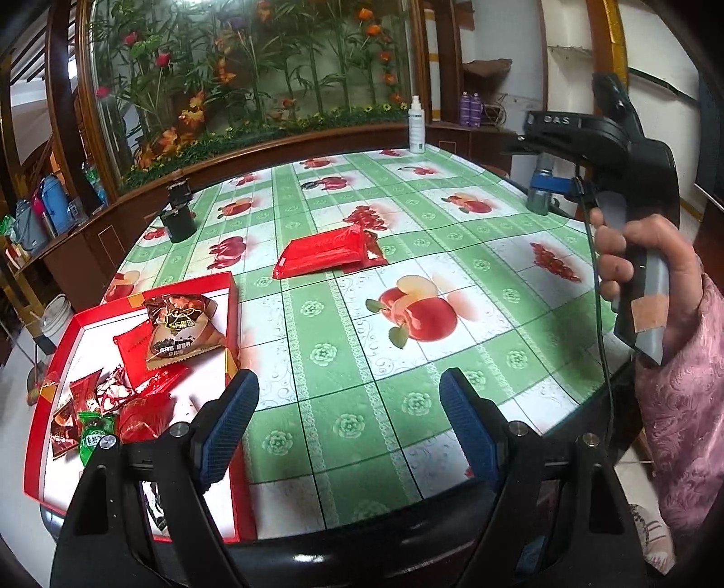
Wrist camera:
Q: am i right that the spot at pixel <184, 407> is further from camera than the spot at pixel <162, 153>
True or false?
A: False.
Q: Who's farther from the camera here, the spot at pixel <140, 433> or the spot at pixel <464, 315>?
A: The spot at pixel <464, 315>.
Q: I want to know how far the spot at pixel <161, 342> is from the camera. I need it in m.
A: 0.198 meters.
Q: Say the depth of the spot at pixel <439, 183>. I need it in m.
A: 0.513 meters.
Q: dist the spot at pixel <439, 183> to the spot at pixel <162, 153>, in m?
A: 1.355 meters.
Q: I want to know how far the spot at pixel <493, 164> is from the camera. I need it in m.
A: 1.443 meters.
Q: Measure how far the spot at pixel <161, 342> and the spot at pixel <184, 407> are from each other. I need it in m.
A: 0.062 meters.
